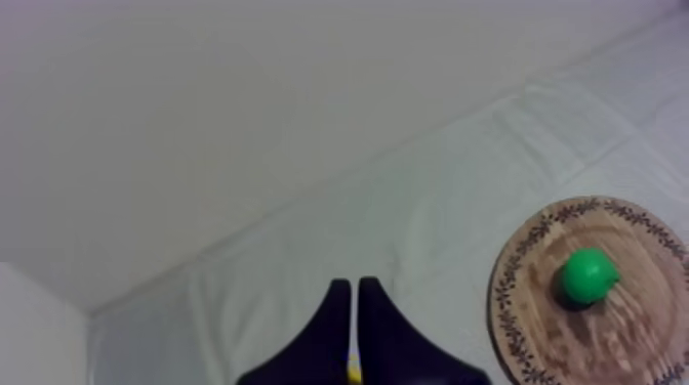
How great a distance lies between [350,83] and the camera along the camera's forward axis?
1.836 ft

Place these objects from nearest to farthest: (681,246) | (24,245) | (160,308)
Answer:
(681,246), (24,245), (160,308)

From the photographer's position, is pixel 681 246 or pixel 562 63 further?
pixel 562 63

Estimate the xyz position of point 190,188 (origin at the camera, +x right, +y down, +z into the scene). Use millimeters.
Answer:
(-226, -11, 554)

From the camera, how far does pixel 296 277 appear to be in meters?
0.584

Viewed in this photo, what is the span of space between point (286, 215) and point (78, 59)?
1.312 feet

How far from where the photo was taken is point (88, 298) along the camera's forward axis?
1.941 feet

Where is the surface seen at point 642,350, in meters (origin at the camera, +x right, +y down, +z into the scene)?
(0.371, 0.192, 0.361)

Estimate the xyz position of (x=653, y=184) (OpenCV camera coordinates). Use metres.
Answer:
(0.489, -0.018, 0.486)

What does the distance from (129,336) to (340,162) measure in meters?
0.482

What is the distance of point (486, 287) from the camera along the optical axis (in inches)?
19.50

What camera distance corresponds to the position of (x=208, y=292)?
1.996 ft

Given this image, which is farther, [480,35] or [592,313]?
[480,35]

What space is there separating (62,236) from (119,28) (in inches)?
13.25

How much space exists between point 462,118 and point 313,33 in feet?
1.024

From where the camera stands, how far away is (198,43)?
17.63 inches

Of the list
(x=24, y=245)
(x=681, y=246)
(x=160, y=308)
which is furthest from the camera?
(x=160, y=308)

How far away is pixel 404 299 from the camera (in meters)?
0.519

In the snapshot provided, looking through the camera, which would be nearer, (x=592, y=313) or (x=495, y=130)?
(x=592, y=313)

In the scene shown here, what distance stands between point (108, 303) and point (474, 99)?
73.4 cm

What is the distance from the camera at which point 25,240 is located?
1.574ft

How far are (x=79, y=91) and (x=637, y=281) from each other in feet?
2.535

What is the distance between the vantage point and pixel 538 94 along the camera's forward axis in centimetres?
67.2
